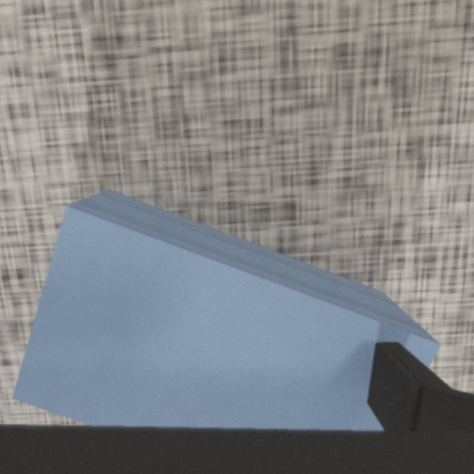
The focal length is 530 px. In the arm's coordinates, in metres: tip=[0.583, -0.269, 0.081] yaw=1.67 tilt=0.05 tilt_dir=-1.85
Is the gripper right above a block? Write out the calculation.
Block: pixel (201, 328)
Going straight down, the gripper lands at: (167, 358)
Gap right in the image ≈ 0.009 m
Gap up in the image ≈ 0.009 m
Image right, in the arm's axes = (cos(yaw), sin(yaw)) = (cos(1.67), sin(1.67)) = (-0.099, 0.995)
Image up, in the arm's axes = (-sin(yaw), cos(yaw)) = (-0.995, -0.099)
Move = gap right × image right + gap up × image up = 0.009 × (-0.099, 0.995) + 0.009 × (-0.995, -0.099) = (-0.010, 0.008) m
Goal = tip + move = (0.583, -0.269) + (-0.010, 0.008) = (0.573, -0.261) m
Length of the move = √((-0.010)² + 0.008²) = 0.013 m
Lined up (within 0.02 m)? 0.013 < 0.02, so yes
